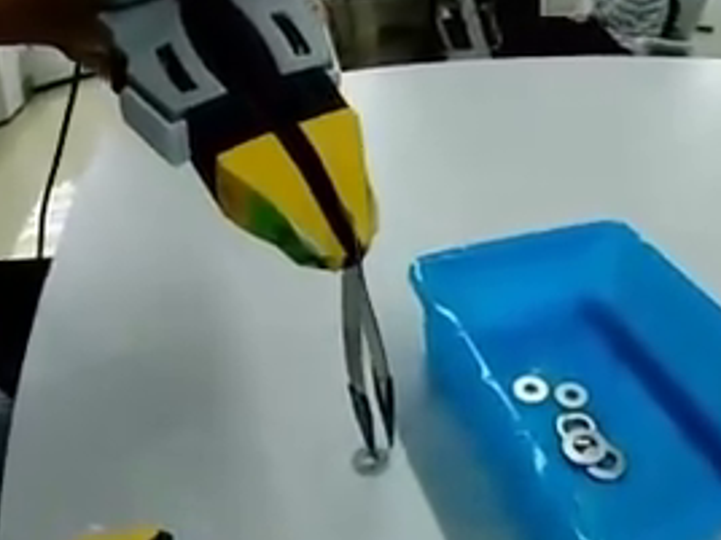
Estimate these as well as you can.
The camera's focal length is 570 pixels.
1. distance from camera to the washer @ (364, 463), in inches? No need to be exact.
9
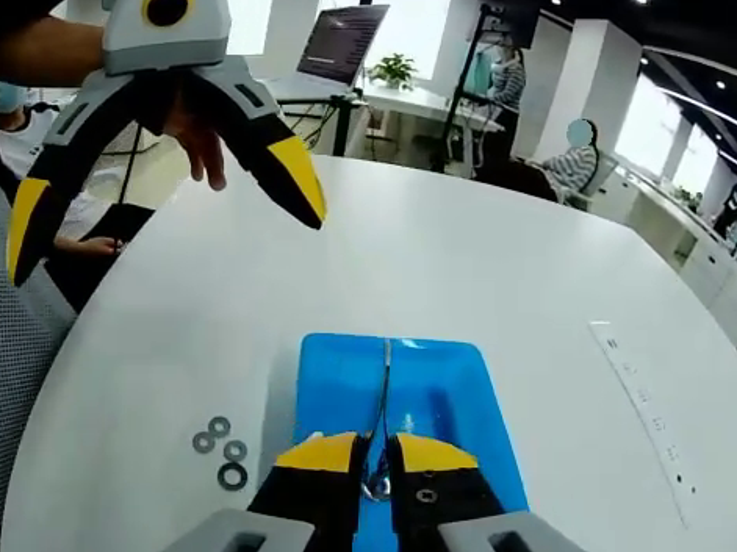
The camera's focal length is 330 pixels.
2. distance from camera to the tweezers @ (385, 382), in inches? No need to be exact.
9
